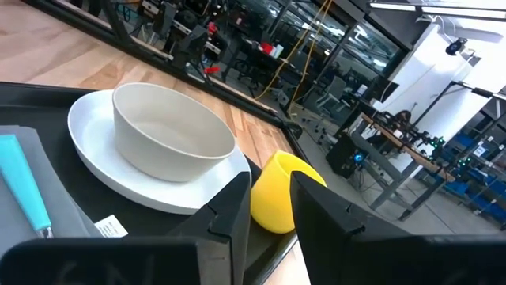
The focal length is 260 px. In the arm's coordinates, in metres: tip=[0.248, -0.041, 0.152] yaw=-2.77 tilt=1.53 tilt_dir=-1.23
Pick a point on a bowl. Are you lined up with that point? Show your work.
Bowl: pixel (170, 134)
Going straight down, the gripper lands: below the picture
Offset right in the picture ≈ -0.077 m
Offset up in the picture ≈ 0.290 m
Picture right, in the arm's axes = (cos(yaw), sin(yaw)) = (cos(-2.77), sin(-2.77)) = (-0.932, -0.363)
Picture up, in the arm's axes = (-sin(yaw), cos(yaw)) = (0.363, -0.932)
Move = offset right × picture right + offset up × picture up = -0.077 × (-0.932, -0.363) + 0.290 × (0.363, -0.932) = (0.177, -0.242) m
New position = tip + move = (0.248, -0.041) + (0.177, -0.242) = (0.425, -0.283) m
Distance to move = √(0.177² + (-0.242)²) = 0.300 m
Lined up (within 0.02 m)? 0.300 ≥ 0.02, so no
